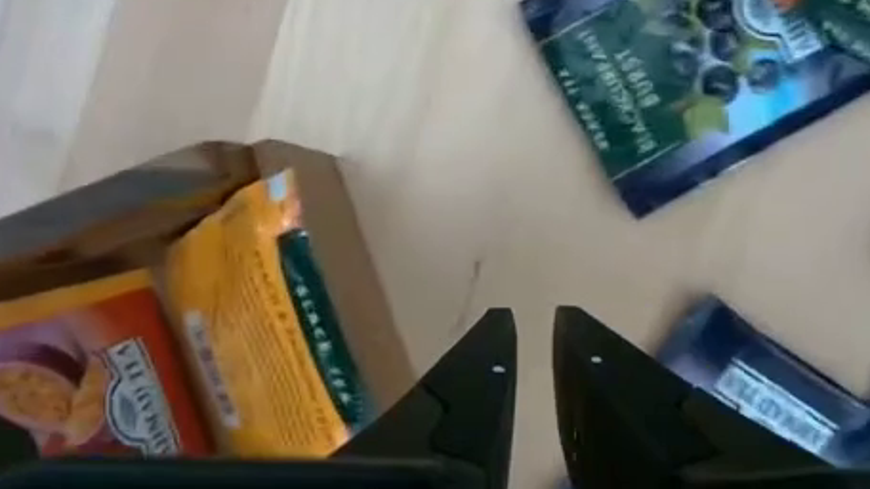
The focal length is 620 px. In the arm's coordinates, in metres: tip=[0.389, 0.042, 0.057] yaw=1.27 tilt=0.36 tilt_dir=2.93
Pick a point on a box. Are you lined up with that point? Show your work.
Box: at (317, 241)
Going straight down, the gripper lands at: (505, 304)
Gap right in the picture ≈ -0.042 m
Gap up in the picture ≈ 0.017 m
Picture right, in the arm's axes = (cos(yaw), sin(yaw)) = (cos(1.27), sin(1.27)) = (0.296, 0.955)
Picture up, in the arm's axes = (-sin(yaw), cos(yaw)) = (-0.955, 0.296)
Move = gap right × picture right + gap up × picture up = -0.042 × (0.296, 0.955) + 0.017 × (-0.955, 0.296) = (-0.029, -0.035) m
New position = tip + move = (0.389, 0.042) + (-0.029, -0.035) = (0.360, 0.007) m
Length of the move = √((-0.029)² + (-0.035)²) = 0.045 m
Lined up (within 0.02 m)? 0.045 ≥ 0.02, so no
